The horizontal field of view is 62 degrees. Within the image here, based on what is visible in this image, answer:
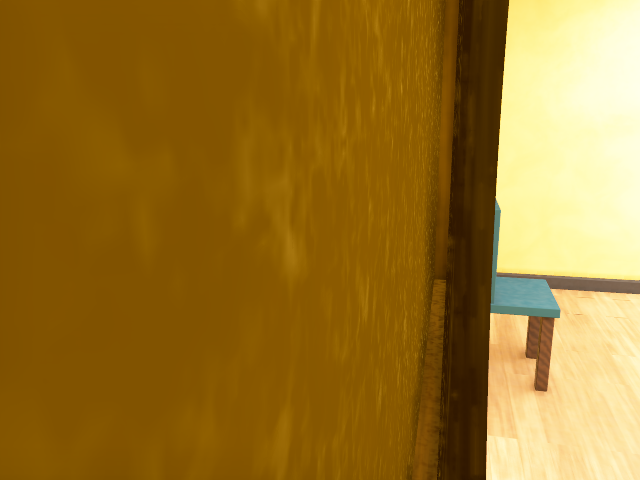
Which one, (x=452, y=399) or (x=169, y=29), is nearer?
(x=452, y=399)

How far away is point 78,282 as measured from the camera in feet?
0.479

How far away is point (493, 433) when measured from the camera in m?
2.473

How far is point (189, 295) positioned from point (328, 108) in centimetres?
26.0

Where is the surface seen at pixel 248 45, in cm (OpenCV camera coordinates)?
(-3.5, -9.5, 25.8)

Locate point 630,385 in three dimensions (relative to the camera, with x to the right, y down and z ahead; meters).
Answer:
(1.682, 0.788, 2.868)

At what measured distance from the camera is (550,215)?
427.1cm

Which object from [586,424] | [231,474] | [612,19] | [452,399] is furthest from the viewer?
[612,19]

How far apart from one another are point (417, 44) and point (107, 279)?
53.02 inches

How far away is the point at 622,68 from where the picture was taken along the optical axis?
3898 mm

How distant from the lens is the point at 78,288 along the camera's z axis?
0.146 meters

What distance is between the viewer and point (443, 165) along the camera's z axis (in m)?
4.374

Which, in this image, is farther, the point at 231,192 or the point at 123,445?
the point at 231,192

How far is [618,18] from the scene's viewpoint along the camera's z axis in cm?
382.7

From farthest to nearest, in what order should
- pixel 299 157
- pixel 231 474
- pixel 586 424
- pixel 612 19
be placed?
pixel 612 19 > pixel 586 424 > pixel 299 157 > pixel 231 474

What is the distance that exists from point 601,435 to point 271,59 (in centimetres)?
272.2

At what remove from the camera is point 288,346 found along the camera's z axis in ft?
1.142

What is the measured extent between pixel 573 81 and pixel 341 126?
13.578 feet

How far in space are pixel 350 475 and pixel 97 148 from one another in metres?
0.570

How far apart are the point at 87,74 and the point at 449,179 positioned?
14.493 ft

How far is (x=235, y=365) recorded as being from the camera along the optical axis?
260 mm

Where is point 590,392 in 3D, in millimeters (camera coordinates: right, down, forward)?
(1433, 808, 2806)

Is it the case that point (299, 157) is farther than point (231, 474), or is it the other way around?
point (299, 157)
